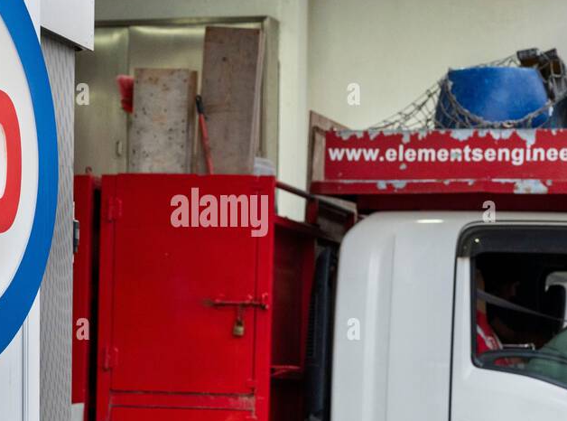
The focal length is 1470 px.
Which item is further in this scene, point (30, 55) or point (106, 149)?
point (106, 149)

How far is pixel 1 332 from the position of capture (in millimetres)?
2786

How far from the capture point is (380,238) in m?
6.26

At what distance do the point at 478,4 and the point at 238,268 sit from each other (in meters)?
5.04

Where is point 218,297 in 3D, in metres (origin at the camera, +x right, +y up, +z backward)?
(-0.27, -0.37, -6.25)

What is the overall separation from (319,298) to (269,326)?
10.0 inches

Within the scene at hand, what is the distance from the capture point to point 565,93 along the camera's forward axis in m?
6.30

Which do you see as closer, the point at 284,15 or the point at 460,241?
the point at 460,241

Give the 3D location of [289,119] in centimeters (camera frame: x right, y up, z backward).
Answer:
(4, 65, -1065)

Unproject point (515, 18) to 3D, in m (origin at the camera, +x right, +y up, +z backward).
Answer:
(1.66, 1.37, -10.63)

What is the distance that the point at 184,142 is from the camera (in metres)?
6.86

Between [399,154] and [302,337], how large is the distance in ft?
3.31

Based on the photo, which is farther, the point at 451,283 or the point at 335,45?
the point at 335,45

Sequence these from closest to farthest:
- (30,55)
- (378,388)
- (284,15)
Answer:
(30,55) → (378,388) → (284,15)

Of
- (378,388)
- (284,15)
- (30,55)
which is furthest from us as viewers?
(284,15)

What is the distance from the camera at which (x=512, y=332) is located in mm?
6113

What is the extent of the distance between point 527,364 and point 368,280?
744mm

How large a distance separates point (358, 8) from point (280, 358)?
16.3 ft

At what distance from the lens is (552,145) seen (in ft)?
20.1

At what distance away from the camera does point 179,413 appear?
20.4 ft

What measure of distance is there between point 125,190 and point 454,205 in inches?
55.8

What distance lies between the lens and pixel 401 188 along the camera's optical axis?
623 cm

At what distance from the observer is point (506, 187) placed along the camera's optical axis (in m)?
6.13
